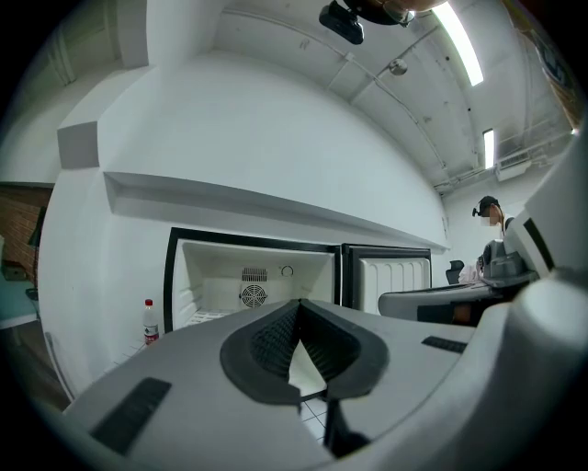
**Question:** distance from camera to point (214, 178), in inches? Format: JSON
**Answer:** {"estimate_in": 19.1}

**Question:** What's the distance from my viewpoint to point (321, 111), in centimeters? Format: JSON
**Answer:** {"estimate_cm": 89.6}

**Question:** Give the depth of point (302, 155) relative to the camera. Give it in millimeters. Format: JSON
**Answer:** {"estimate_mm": 700}

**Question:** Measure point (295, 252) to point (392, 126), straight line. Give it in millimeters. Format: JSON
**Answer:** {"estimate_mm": 2348}

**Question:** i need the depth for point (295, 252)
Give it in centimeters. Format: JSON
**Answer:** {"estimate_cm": 32.5}

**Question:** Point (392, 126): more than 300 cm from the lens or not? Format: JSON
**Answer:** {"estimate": false}

